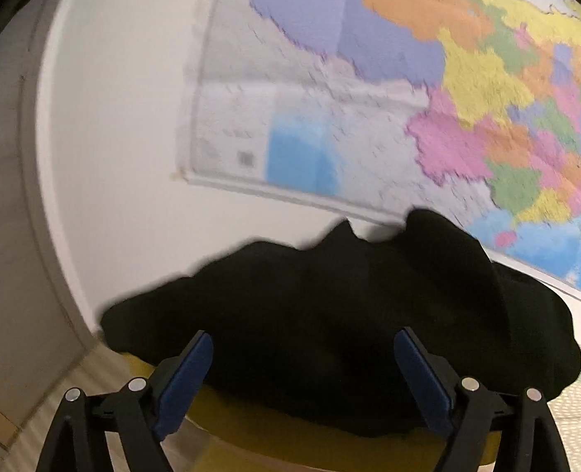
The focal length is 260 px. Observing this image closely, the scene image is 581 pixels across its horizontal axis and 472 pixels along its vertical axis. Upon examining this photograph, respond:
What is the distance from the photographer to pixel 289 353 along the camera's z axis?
0.458 ft

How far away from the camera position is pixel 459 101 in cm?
23.2

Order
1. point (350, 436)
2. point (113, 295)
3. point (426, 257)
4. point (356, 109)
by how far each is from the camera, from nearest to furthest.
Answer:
1. point (350, 436)
2. point (426, 257)
3. point (356, 109)
4. point (113, 295)

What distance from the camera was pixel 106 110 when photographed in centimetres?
43.0

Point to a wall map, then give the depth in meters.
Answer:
[426,103], 0.250 meters

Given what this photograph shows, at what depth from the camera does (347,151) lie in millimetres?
309

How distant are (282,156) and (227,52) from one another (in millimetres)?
192

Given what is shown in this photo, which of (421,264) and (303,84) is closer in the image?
(421,264)

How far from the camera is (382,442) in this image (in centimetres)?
12.1

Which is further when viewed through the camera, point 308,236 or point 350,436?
point 308,236

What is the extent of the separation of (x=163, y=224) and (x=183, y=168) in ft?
0.44

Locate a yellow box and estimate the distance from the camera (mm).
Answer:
(343, 455), 124 mm

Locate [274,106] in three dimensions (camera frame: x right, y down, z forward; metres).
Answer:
(-0.023, -0.177, 0.318)

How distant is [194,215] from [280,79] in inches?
10.62

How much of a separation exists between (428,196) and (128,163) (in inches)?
21.96

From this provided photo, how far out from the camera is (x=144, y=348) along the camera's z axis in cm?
14.1

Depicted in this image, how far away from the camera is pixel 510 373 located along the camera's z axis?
0.329 feet

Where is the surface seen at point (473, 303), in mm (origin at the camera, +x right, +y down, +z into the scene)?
(133, 46, 148)

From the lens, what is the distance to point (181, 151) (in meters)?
0.40
